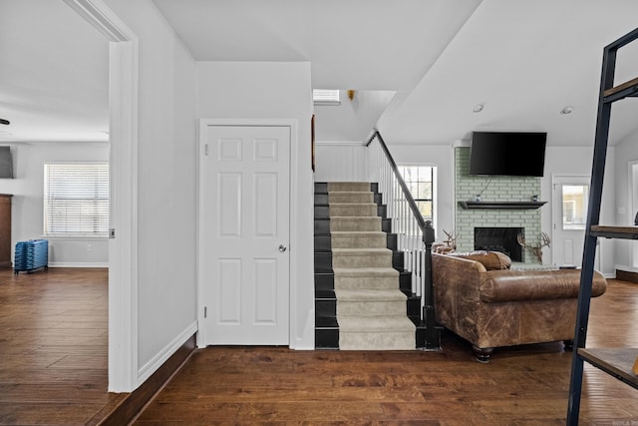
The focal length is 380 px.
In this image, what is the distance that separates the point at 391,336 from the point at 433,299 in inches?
20.8

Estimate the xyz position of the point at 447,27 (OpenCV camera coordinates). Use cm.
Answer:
(100, -145, 295)

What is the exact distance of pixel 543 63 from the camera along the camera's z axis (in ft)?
17.4

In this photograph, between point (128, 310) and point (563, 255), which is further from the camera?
point (563, 255)

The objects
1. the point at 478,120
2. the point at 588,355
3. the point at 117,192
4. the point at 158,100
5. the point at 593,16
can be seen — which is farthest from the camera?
the point at 478,120

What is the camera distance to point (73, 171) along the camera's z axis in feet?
24.8

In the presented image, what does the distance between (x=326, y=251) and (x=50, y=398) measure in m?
2.73

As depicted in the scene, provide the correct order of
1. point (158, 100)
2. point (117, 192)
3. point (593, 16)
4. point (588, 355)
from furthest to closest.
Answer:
point (593, 16)
point (158, 100)
point (117, 192)
point (588, 355)

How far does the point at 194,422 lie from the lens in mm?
2199

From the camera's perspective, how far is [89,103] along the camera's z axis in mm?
5062

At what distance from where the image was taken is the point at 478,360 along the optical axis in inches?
123

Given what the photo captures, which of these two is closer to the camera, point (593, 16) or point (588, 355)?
point (588, 355)

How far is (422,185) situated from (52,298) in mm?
6300

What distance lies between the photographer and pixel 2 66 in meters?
3.73

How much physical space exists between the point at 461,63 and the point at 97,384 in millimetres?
5285

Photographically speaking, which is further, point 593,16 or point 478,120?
point 478,120

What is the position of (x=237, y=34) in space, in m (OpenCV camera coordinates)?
(-0.65, -1.42, 2.99)

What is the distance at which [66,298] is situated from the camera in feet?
15.9

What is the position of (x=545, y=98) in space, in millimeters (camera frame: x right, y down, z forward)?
(3746, -1894, 6203)

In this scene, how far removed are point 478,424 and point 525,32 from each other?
440 cm

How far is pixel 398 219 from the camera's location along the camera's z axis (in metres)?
4.55

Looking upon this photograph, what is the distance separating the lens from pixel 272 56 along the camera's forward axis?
3361 millimetres

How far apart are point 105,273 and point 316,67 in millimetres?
5610
